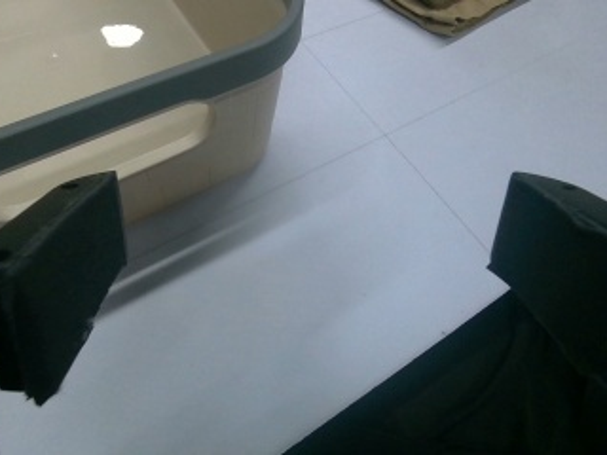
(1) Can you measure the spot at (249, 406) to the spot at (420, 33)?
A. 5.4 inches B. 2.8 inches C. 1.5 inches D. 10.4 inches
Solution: D
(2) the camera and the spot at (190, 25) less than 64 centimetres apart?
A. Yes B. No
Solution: A
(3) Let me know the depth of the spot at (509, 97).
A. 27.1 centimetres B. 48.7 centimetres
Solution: A
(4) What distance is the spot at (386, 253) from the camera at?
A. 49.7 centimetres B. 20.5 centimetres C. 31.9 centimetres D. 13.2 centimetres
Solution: B
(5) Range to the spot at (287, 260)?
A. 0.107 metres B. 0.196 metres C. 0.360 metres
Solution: B
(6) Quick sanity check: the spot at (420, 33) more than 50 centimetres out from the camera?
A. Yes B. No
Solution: B
